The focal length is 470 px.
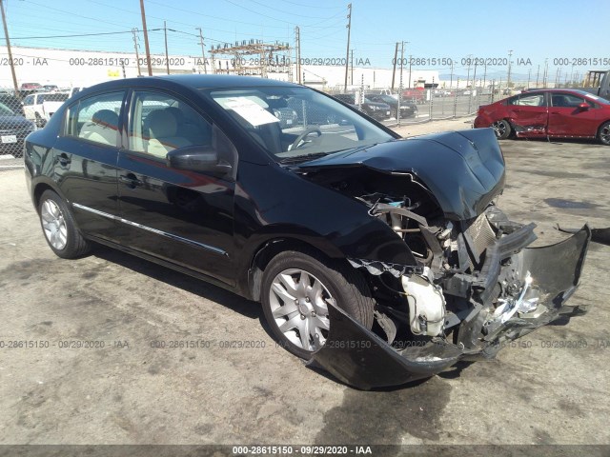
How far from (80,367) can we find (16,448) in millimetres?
704

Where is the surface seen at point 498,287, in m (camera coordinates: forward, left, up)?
(3.03, -1.26, -0.38)

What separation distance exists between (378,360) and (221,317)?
155 centimetres

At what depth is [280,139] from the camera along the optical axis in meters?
3.27

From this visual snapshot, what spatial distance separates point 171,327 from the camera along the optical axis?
345 centimetres

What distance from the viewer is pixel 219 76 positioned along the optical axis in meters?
3.98

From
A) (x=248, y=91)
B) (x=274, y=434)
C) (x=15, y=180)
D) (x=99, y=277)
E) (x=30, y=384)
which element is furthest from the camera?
(x=15, y=180)

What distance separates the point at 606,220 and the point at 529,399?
4.32 metres

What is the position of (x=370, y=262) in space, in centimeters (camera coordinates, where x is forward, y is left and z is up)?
(255, -36, -18)

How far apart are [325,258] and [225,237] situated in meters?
0.79

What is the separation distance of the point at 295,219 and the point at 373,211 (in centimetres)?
45

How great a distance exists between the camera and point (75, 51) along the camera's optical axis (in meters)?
59.3

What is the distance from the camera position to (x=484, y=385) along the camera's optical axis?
274 centimetres

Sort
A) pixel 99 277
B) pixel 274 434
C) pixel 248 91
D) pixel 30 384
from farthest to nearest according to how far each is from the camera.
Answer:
pixel 99 277
pixel 248 91
pixel 30 384
pixel 274 434

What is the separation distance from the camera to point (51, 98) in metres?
18.6

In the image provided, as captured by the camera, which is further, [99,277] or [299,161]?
[99,277]

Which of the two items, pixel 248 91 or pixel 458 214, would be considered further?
pixel 248 91

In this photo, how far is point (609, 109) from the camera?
1241 centimetres

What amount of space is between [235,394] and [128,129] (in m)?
2.28

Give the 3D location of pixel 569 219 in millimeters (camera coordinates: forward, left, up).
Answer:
(5922, -3353, 115)

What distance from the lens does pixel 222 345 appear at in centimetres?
320

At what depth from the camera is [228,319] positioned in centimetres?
355

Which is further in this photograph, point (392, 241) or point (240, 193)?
point (240, 193)
